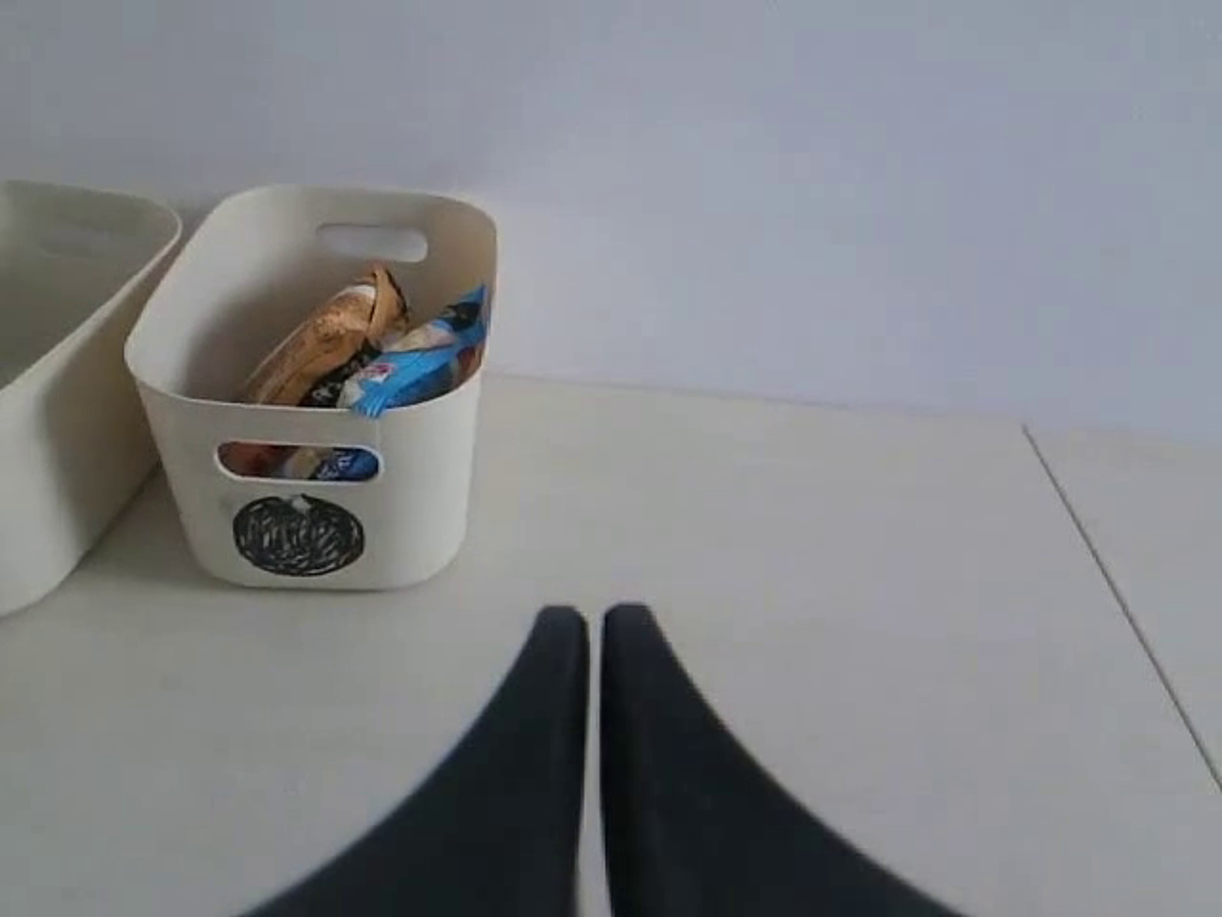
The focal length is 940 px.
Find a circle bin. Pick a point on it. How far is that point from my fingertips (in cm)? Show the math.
Where the fingertips would meet: at (604, 668), depth ≈ 12.0 cm
Circle bin: at (83, 253), depth ≈ 61.3 cm
Ahead = object depth - fingertip depth = 61.3 - 12.0 = 49.3 cm
Right of the fingertips ≈ -33.9 cm
Down from the fingertips ≈ -13.9 cm
Total distance = √(ahead² + right² + down²) = √(49.3² + (-33.9)² + (-13.9)²) = 61.4 cm
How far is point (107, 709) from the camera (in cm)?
46.8
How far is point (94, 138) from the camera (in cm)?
61.3
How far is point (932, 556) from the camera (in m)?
0.608
